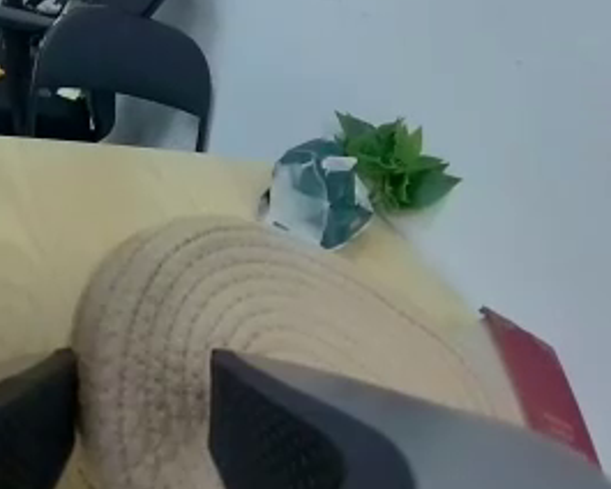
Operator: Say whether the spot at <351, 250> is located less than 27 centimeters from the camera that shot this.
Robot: no
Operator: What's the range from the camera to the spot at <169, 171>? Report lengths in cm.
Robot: That's 34.5 centimeters.
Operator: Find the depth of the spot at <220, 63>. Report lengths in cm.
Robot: 81.3 centimeters, roughly.
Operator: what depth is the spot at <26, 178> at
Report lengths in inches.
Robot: It's 8.3 inches away.
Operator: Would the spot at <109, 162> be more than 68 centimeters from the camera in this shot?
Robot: no
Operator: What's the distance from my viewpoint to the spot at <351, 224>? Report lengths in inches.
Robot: That's 15.8 inches.
